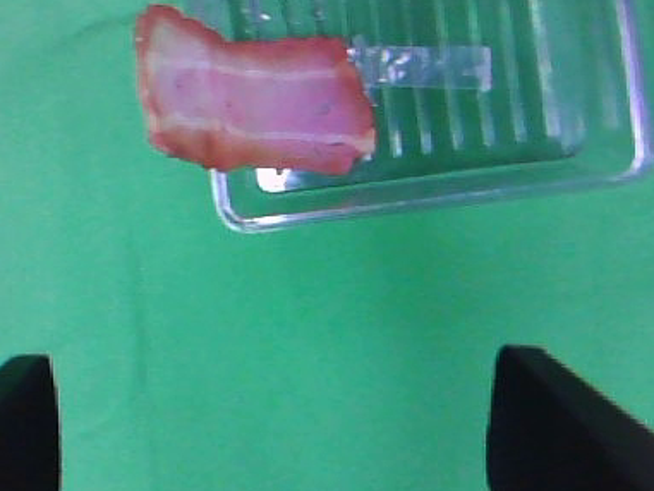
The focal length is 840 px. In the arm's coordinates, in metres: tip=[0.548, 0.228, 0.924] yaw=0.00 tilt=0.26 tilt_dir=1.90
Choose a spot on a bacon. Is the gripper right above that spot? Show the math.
Bacon: at (282, 105)
Where the gripper would land: (304, 216)
Gap right in the picture ≈ -0.009 m
Gap up in the picture ≈ 0.041 m
Picture right, in the arm's axes = (cos(yaw), sin(yaw)) = (cos(0.00), sin(0.00)) = (1.000, 0.000)
Picture up, in the arm's axes = (-sin(yaw), cos(yaw)) = (0.000, 1.000)
Move = gap right · picture right + gap up · picture up = -0.009 · (1.000, 0.000) + 0.041 · (0.000, 1.000) = (-0.009, 0.041) m
New position = tip + move = (0.548, 0.228) + (-0.009, 0.041) = (0.539, 0.269) m
Distance to move = √((-0.009)² + 0.041²) = 0.042 m
Lined up (within 0.02 m)? 0.042 ≥ 0.02, so no
